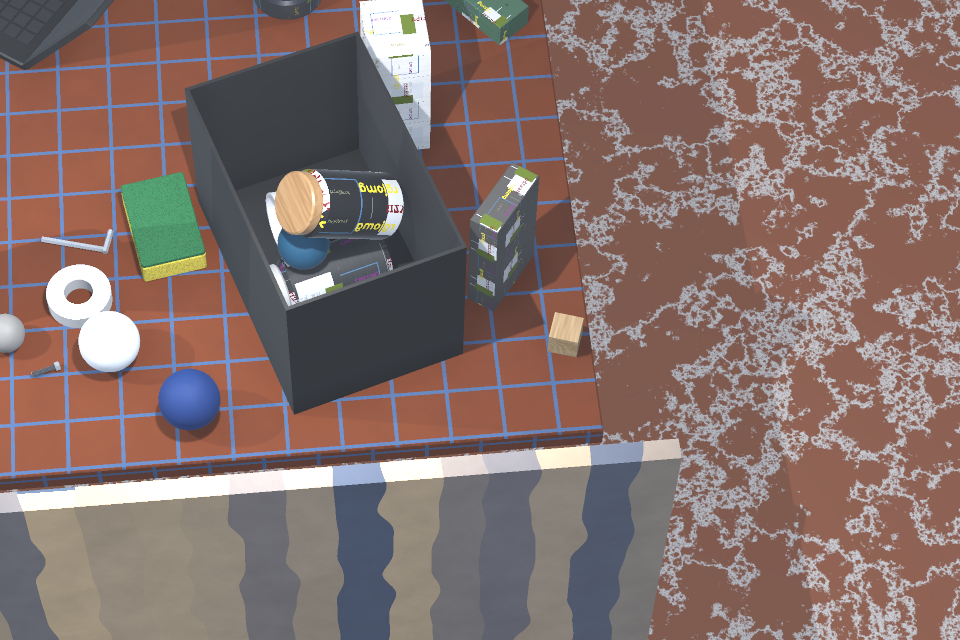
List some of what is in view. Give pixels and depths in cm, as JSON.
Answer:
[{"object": "jar", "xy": [339, 204], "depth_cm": 281.7}]

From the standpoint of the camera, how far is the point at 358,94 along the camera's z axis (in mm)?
2975

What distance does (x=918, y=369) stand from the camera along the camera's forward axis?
145.98 inches

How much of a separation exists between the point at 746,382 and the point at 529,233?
2.728ft

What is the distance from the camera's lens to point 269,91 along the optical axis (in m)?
2.905

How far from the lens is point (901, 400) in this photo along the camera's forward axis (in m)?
3.682

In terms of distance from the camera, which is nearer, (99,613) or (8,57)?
(99,613)

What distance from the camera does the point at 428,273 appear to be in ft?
9.058

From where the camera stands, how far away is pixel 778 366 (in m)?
3.705

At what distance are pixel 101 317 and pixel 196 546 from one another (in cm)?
50.4

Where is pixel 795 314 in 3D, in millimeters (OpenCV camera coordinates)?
(445, -8, 3749)

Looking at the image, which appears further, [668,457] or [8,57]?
[8,57]

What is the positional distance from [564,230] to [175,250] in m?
0.440

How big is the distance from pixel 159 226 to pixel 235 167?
110 millimetres

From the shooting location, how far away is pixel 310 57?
288.4 cm

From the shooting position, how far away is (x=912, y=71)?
397.1 centimetres

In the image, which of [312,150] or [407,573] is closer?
[407,573]

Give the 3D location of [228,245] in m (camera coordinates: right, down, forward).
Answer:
(-0.277, -0.082, 2.927)
